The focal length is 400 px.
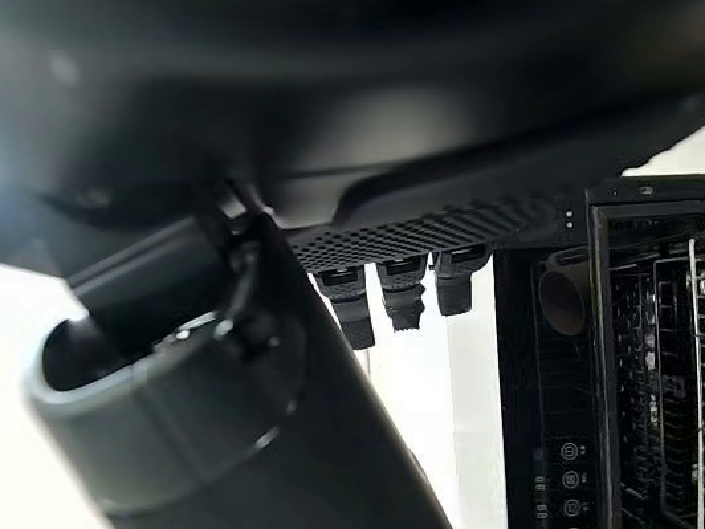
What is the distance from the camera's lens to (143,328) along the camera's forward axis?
6.0cm

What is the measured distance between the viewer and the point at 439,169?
6.6 centimetres

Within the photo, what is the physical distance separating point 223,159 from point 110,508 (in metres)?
0.055

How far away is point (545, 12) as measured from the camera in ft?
0.163

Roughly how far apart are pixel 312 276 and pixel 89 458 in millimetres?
74

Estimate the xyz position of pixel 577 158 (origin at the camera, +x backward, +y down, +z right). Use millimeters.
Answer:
(-67, -17, 37)

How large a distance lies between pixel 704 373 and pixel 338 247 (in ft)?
1.443

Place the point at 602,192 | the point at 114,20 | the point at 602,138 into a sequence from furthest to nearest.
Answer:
the point at 602,192, the point at 602,138, the point at 114,20

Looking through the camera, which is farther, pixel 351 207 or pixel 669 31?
pixel 351 207

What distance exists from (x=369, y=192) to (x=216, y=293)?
0.030 m

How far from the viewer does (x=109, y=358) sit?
0.061 meters

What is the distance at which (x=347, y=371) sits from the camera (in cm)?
6.8

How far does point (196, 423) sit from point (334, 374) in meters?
0.022

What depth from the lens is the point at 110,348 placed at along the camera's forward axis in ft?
0.200

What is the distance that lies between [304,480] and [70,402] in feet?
0.112

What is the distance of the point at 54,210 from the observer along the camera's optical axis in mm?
56

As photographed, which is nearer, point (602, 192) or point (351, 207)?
point (351, 207)

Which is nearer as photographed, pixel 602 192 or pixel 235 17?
pixel 235 17

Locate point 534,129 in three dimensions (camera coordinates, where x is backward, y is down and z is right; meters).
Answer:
(-0.062, -0.020, 0.028)

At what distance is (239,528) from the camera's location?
0.195ft

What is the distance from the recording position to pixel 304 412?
0.196 feet

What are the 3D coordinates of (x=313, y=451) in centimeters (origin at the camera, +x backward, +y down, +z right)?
(-6.0, 2.9, -0.6)

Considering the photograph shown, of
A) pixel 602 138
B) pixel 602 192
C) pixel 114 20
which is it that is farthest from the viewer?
pixel 602 192
